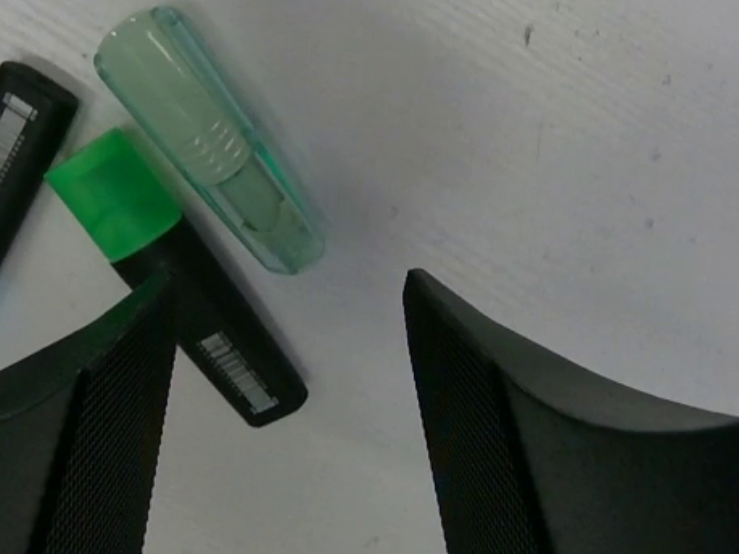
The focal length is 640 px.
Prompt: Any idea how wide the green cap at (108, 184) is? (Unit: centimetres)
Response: 2.6 cm

